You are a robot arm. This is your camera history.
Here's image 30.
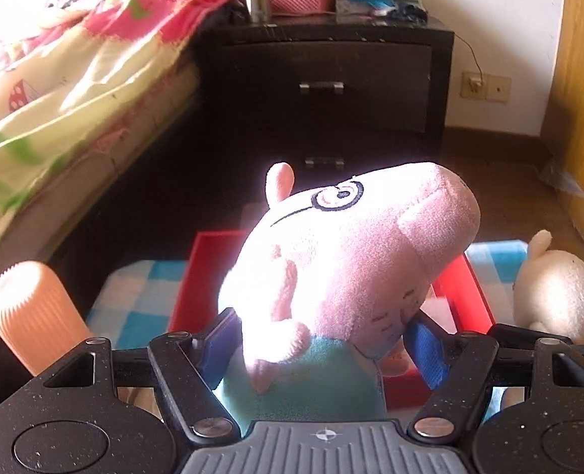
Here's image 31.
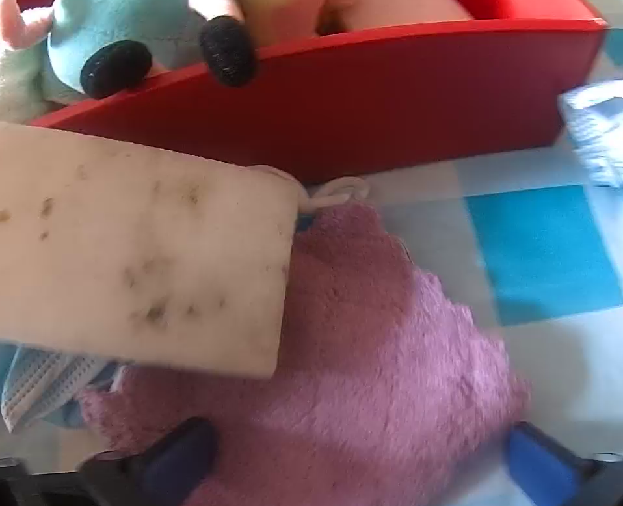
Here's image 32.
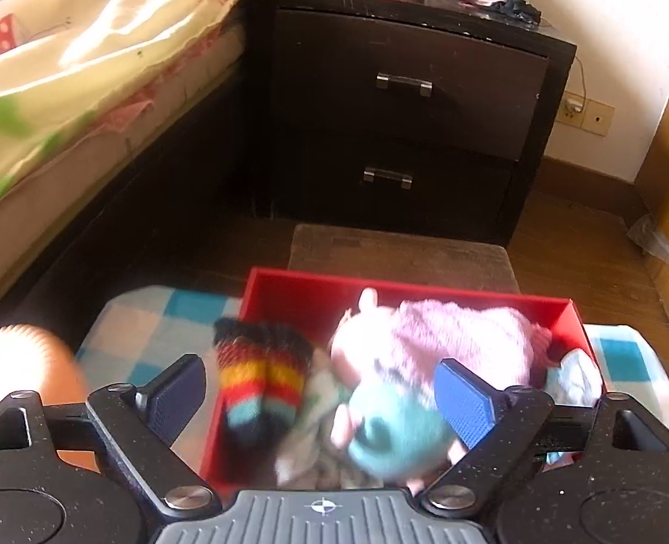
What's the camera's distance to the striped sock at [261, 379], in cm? 25.6
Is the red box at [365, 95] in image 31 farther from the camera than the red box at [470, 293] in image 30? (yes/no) no
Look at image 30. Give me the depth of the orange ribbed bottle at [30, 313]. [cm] 17.9
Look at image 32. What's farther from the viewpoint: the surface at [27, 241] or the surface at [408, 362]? surface at [27, 241]
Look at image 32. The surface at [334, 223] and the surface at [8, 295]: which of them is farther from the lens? surface at [334, 223]
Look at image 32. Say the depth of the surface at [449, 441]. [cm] 24.3
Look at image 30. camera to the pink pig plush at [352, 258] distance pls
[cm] 11.7
